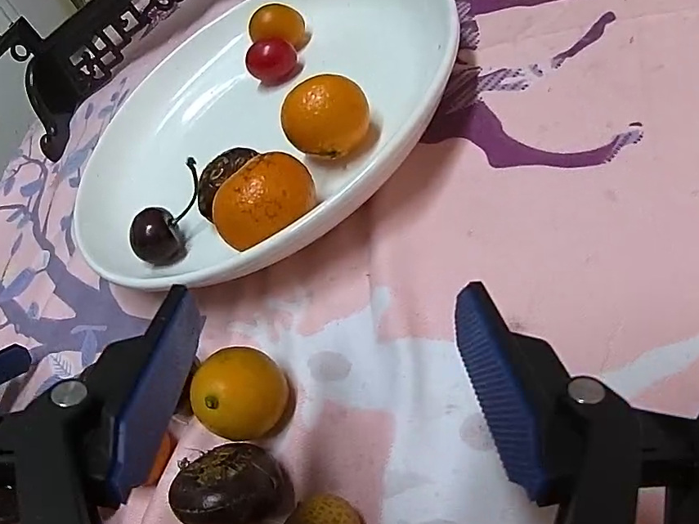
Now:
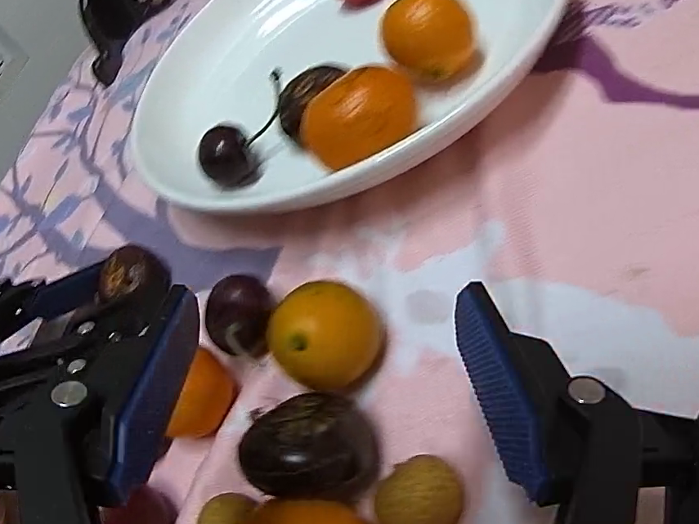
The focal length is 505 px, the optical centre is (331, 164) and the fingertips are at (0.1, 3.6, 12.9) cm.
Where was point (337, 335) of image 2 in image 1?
[245, 394]
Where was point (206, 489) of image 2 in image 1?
out of view
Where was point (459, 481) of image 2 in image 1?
[358, 516]
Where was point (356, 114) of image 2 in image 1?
[253, 201]
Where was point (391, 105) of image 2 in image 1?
[285, 189]
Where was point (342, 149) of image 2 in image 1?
[243, 233]
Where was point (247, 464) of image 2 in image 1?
[176, 506]
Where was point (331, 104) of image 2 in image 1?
[233, 191]
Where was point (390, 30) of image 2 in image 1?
[288, 117]
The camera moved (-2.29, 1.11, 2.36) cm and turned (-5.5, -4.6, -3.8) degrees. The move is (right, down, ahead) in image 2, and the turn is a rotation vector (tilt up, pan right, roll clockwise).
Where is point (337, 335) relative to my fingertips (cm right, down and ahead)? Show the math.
In image 1: (245, 394)
Lens distortion: too large to triangulate
Estimated depth ≈ 14.0 cm
Right of the camera ≈ 0.2 cm
Down from the camera ≈ 4.9 cm
Offset = (right, down, depth) - fingertips = (0.2, 4.9, 14.0) - (0.1, 3.6, 12.9) = (0.1, 1.3, 1.1) cm
If I closed now, would that point be between the fingertips? maybe
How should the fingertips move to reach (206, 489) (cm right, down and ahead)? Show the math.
In image 1: out of view, so can't triangulate
Estimated depth ≈ 14.6 cm
Right of the camera ≈ -4.4 cm
Down from the camera ≈ 11.4 cm
Offset = (right, down, depth) - fingertips = (-4.4, 11.4, 14.6) - (0.1, 3.6, 12.9) = (-4.5, 7.8, 1.7) cm
If I closed now, would that point be between the fingertips? no
